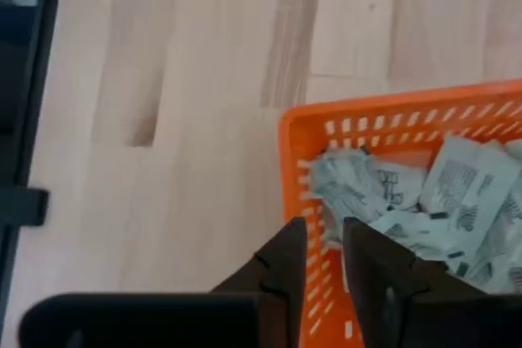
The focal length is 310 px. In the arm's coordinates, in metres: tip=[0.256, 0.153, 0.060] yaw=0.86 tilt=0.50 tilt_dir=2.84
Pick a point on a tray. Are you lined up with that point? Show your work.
Tray: at (455, 207)
Going straight down, the gripper lands at: (334, 223)
Gap right in the picture ≈ 0.058 m
Gap up in the picture ≈ 0.008 m
Picture right, in the arm's axes = (cos(yaw), sin(yaw)) = (cos(0.86), sin(0.86)) = (0.652, 0.758)
Picture up, in the arm's axes = (-sin(yaw), cos(yaw)) = (-0.758, 0.652)
Move = gap right × picture right + gap up × picture up = 0.058 × (0.652, 0.758) + 0.008 × (-0.758, 0.652) = (0.032, 0.049) m
Target = tip + move = (0.256, 0.153) + (0.032, 0.049) = (0.288, 0.202) m
Length of the move = √(0.032² + 0.049²) = 0.059 m
Lined up (within 0.02 m)? 0.059 ≥ 0.02, so no
